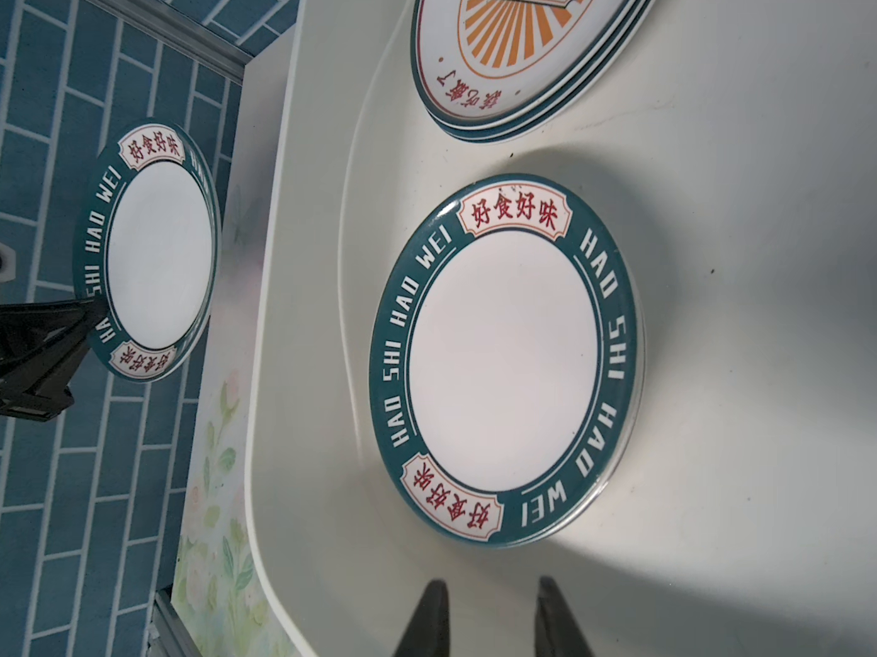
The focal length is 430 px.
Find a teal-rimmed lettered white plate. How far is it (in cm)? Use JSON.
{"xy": [505, 347], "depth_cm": 23.1}
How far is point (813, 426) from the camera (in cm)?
15.4
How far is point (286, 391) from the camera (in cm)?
26.9
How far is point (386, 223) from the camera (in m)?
0.31
